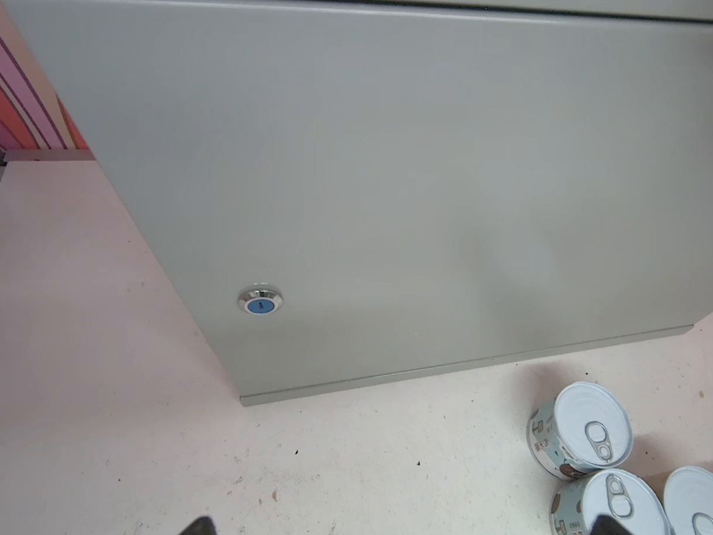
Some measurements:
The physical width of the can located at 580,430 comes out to 3.6 inches.
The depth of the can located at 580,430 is 14.1 inches.
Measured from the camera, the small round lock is 9.5 inches away.
